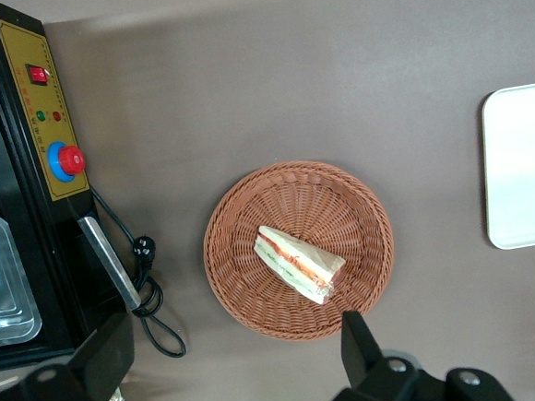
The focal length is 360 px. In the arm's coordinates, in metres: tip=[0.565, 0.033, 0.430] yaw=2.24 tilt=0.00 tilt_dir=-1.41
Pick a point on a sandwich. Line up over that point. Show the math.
Sandwich: pixel (297, 264)
Spot straight below the gripper: (275, 187)
Offset right in the picture ≈ 0.031 m
Offset up in the picture ≈ -0.100 m
Picture right, in the arm's axes = (cos(yaw), sin(yaw)) = (cos(2.24), sin(2.24)) = (-0.620, 0.784)
Picture up, in the arm's axes = (-sin(yaw), cos(yaw)) = (-0.784, -0.620)
Move = offset right · picture right + offset up · picture up = 0.031 · (-0.620, 0.784) + (-0.100) · (-0.784, -0.620) = (0.059, 0.086) m
Goal = tip + move = (0.565, 0.033) + (0.059, 0.086) = (0.624, 0.119) m
Distance to move = √(0.059² + 0.086²) = 0.104 m
Lined up before the move (within 0.02 m)? 0.104 ≥ 0.02, so no
